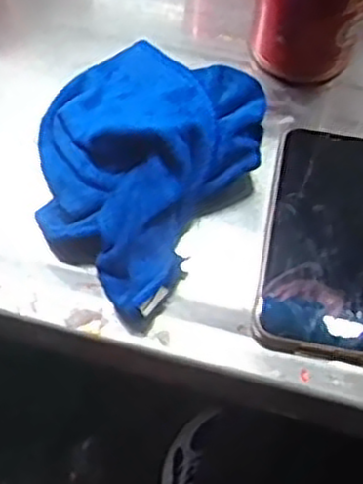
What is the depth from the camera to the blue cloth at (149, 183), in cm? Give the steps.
Edges: (218, 64), (68, 264)
Actual size across the line of sight ≈ 16.4 cm
Apparent size = sqrt((218 - 68)^2 + (264 - 64)^2) = 250 px
Focal length ≈ 770 px
Distance from the camera = focal length * actual size / apparent size = 770 * 16.4 / 250 = 50.5 cm
